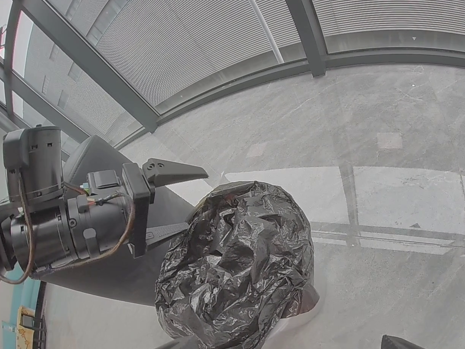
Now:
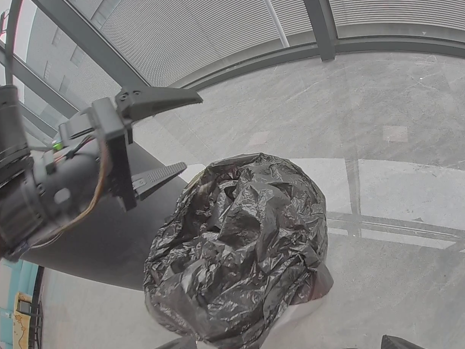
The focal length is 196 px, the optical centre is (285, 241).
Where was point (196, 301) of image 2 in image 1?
[203, 318]
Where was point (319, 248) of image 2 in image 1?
[304, 270]
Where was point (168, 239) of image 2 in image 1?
[175, 263]
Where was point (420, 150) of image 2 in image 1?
[407, 162]
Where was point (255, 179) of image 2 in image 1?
[249, 212]
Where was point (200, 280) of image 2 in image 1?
[206, 301]
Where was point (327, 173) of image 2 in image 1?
[320, 190]
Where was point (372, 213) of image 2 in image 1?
[366, 223]
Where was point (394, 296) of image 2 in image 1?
[385, 304]
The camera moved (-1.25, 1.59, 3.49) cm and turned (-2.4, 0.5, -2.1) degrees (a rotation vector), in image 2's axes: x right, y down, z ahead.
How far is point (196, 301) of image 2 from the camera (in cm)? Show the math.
Match in image 1: (203, 318)
Lens distortion: too large to triangulate
Depth ≈ 14.0 cm
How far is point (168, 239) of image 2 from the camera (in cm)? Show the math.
Match in image 1: (175, 263)
Lens distortion: too large to triangulate
Depth ≈ 25.1 cm
